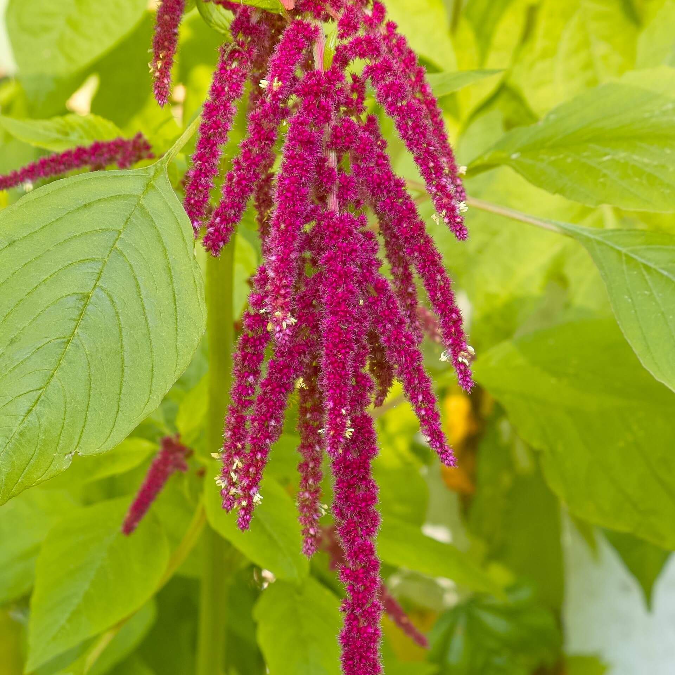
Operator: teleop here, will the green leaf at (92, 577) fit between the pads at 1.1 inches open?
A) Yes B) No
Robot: B)
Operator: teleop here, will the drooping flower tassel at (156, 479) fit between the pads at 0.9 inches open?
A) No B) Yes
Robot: B)
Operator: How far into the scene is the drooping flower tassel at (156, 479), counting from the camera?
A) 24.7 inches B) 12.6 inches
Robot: A)
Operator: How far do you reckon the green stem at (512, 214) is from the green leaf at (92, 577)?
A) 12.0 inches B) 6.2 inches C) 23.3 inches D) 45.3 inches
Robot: A)
